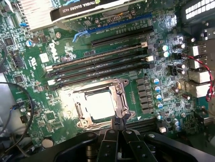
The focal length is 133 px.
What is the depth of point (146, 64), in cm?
19.9
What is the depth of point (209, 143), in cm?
17.8
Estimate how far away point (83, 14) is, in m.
0.124
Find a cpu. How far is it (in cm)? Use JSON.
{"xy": [99, 104], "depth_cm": 21.1}
